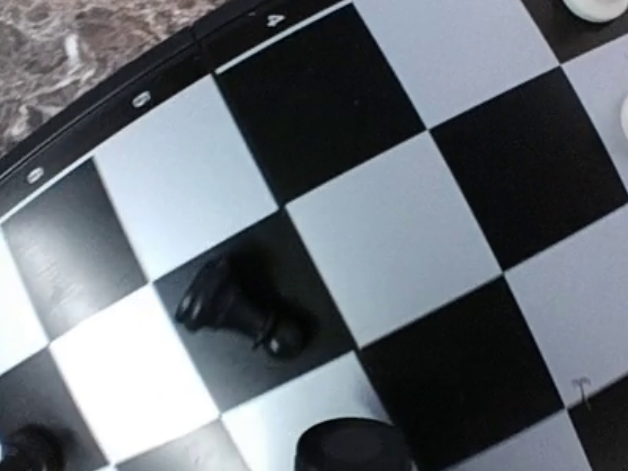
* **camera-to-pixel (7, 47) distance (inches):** 5.3
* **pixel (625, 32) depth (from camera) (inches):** 3.8
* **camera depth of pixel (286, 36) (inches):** 4.2
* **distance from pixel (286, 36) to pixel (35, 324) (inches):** 3.4
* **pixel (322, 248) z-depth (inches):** 4.1
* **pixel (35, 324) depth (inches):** 4.5
